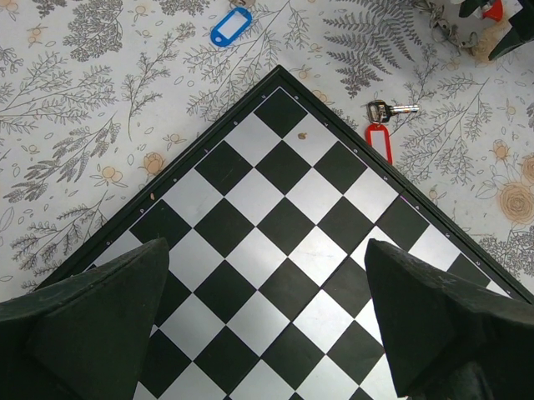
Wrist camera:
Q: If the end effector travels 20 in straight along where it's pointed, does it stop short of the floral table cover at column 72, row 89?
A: nope
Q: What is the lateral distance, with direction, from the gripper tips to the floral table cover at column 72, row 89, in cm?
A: 17.5 cm left
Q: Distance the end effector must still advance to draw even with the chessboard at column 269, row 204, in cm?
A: around 10.9 cm
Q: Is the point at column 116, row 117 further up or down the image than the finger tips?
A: up
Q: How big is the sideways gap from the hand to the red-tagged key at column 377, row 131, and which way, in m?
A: 0.105 m right
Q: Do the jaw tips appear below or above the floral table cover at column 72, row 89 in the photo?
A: below
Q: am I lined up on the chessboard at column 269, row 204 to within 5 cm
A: nope
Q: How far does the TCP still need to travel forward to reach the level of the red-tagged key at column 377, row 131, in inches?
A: around 7.5 in
